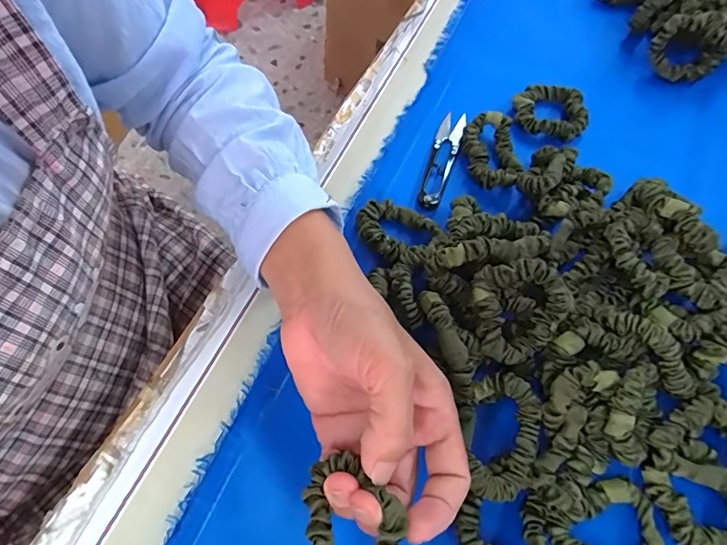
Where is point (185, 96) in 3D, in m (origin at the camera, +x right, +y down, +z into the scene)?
(-0.125, -0.123, 0.317)

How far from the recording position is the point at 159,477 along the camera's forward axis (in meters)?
0.280

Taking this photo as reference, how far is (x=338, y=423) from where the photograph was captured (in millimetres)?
257

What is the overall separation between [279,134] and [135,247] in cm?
18.1

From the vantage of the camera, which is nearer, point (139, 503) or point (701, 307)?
point (139, 503)

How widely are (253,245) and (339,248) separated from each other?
5.9cm

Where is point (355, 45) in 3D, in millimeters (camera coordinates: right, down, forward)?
(-24, -550, 1130)

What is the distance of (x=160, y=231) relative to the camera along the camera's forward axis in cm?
43.0

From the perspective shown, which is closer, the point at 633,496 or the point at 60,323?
the point at 60,323

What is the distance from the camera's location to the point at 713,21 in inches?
16.85

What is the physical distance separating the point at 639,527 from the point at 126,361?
0.380 meters

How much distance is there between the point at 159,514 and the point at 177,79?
11.02 inches

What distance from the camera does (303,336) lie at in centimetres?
25.5

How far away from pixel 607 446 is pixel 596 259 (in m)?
0.131

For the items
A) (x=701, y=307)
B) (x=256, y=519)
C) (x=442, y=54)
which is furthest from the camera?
(x=442, y=54)

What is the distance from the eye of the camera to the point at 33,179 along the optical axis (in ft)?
0.716

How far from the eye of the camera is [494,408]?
0.326 meters

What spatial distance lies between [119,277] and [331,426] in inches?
9.03

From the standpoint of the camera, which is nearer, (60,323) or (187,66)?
(60,323)

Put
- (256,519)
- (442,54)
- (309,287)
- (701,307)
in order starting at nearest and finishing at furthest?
(309,287) < (256,519) < (701,307) < (442,54)

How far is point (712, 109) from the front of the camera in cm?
45.8

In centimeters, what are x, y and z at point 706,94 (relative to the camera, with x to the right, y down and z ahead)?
(31.8, -16.7, 45.9)

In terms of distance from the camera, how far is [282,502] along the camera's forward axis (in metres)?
0.292
